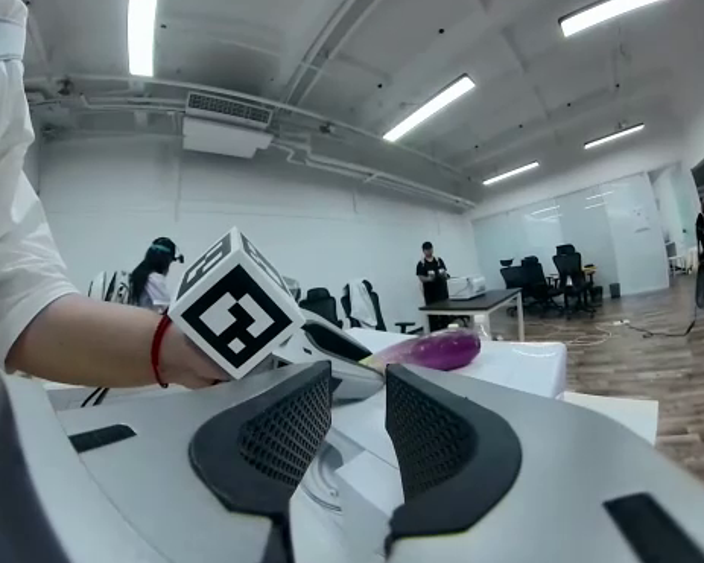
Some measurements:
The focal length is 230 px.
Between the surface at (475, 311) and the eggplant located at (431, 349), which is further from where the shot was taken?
The surface at (475, 311).
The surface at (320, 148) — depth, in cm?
Roughly 294.1 centimeters.
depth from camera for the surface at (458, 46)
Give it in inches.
Roughly 68.1 inches.
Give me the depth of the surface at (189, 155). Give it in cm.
Roughly 223.1 centimeters.
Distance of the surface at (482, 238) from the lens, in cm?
Roughly 539.3 centimeters.
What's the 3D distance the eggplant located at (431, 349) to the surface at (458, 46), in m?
Roughly 3.388 meters.
